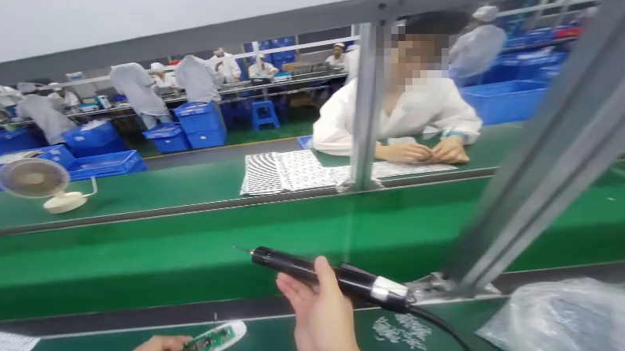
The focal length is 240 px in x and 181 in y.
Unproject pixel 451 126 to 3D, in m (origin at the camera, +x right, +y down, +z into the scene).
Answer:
(0.431, -0.205, 0.924)

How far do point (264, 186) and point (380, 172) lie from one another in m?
0.332

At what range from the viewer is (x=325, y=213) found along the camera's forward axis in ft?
1.987

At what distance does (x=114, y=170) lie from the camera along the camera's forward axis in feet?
6.059

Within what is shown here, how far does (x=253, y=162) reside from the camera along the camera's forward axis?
864mm

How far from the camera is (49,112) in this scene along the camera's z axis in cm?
298.8

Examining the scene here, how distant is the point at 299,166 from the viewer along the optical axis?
32.91 inches

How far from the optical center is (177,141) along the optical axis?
313.0 centimetres

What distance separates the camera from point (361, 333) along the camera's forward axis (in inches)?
13.17

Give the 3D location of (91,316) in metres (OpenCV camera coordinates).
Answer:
(-0.381, 0.331, 0.332)

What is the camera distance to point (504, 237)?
28.8cm

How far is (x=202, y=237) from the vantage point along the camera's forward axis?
509 millimetres

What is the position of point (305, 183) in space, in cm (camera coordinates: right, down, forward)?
(-2.2, 3.0, 72.8)

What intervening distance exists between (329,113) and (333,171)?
313mm
